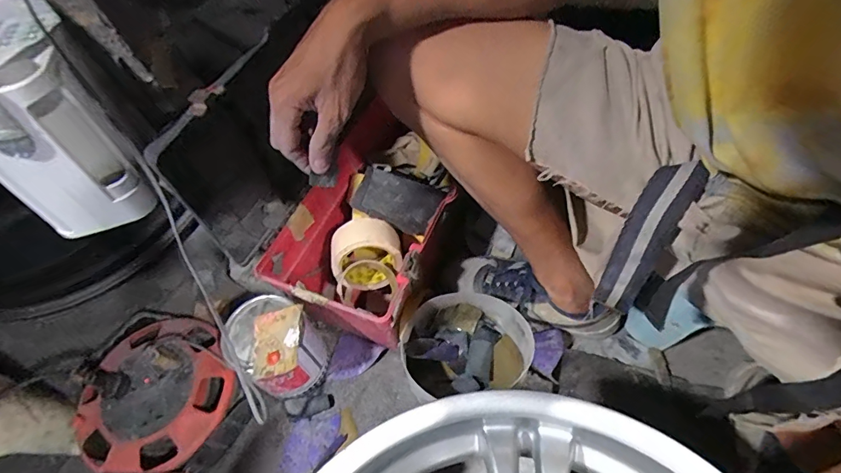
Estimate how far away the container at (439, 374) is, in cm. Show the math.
Edges: (398, 346), (534, 346)
Real size ~ 18.5 cm
Apparent size = 534 - 398 = 136 px
Focal length ~ 440 px
Depth = focal length * real size / apparent size = 440 * 18.5 / 136 = 59.9 cm
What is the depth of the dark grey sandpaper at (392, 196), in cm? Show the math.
Edges: (361, 181), (434, 214)
Real size ~ 12.2 cm
Apparent size = sqrt((434 - 361)**2 + (214 - 181)**2) = 80 px
Depth = focal length * real size / apparent size = 440 * 12.2 / 80 = 67.1 cm
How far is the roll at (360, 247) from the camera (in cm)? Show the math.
Edges: (367, 217), (367, 290)
Real size ~ 10.5 cm
Apparent size = 290 - 217 = 73 px
Depth = focal length * real size / apparent size = 440 * 10.5 / 73 = 63.3 cm
